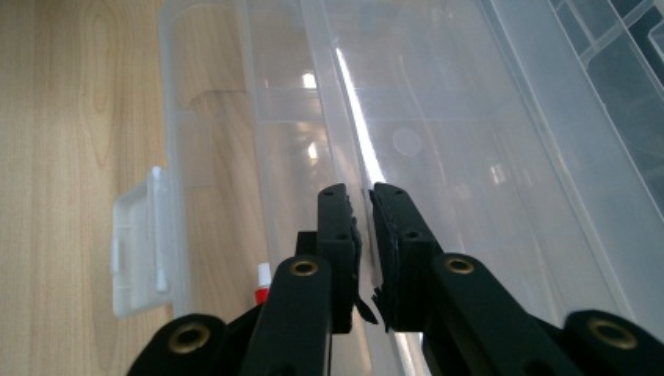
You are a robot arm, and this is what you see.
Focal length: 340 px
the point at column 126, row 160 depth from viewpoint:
26.5 centimeters
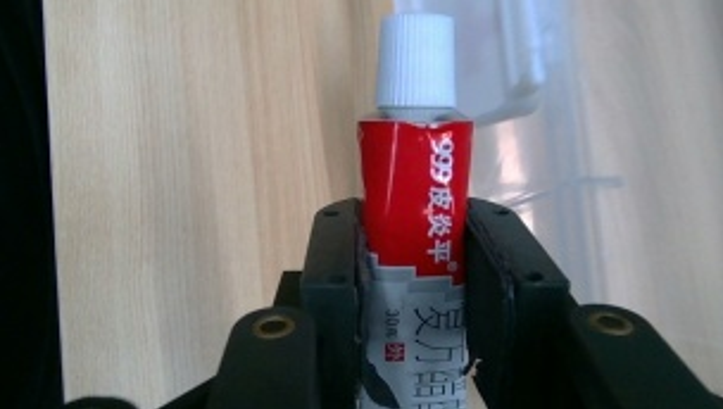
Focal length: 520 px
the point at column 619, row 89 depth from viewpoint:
26.2 centimeters
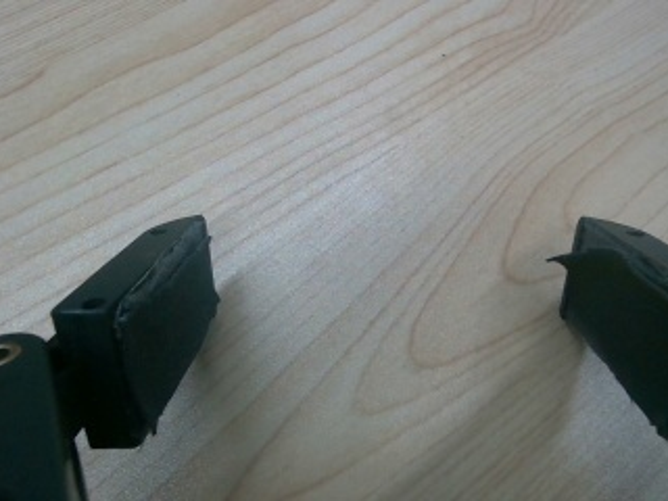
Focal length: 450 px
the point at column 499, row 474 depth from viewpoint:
8.8 centimeters
